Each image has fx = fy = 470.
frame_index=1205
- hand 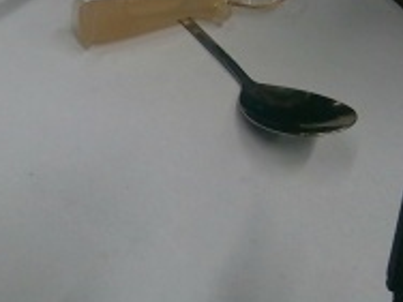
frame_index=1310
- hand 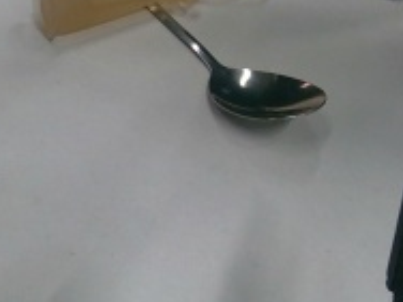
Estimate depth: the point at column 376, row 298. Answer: 15.3 cm
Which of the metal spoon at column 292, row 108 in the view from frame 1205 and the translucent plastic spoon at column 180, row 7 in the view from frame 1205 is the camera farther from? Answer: the translucent plastic spoon
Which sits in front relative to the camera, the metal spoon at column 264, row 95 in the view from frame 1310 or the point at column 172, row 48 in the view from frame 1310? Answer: the metal spoon at column 264, row 95 in the view from frame 1310
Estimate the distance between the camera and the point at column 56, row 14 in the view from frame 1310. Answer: 19.4 cm
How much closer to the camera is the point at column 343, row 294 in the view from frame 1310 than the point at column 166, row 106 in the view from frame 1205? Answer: 4.3 cm
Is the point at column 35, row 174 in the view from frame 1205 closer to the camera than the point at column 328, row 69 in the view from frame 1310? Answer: yes
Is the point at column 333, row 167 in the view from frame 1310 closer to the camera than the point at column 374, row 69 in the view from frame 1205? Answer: yes
